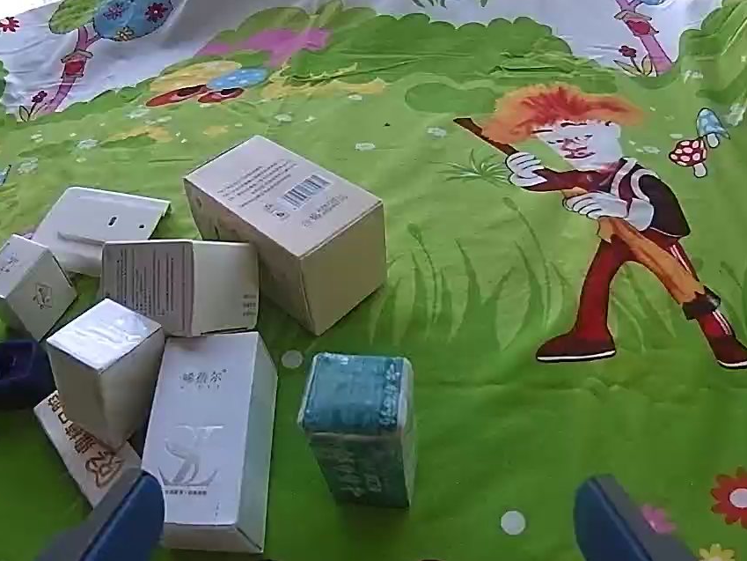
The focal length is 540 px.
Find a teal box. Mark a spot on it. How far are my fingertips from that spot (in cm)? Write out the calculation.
Where the fingertips would meet: at (375, 469), depth ~ 12.9 cm
Teal box: at (358, 426), depth ~ 14.9 cm
Ahead = object depth - fingertip depth = 14.9 - 12.9 = 2.0 cm
Right of the fingertips ~ -0.5 cm
Down from the fingertips ~ -0.7 cm
Total distance = sqrt(ahead**2 + right**2 + down**2) = sqrt(2.0**2 + (-0.5)**2 + (-0.7)**2) = 2.2 cm
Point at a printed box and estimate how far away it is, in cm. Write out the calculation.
Pixel: (178, 284)
Edges: (179, 239), (179, 337)
Apparent size = 337 - 239 = 98 px
True size ~ 4.0 cm
Distance from the camera = focal length * true size / apparent size = 540 * 4.0 / 98 = 22.0 cm
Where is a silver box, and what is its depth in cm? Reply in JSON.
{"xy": [103, 367], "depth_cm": 18.3}
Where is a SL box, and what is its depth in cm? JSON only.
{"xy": [213, 453], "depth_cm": 18.4}
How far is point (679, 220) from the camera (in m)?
0.288
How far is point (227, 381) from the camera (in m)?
0.202
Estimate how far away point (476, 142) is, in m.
0.346
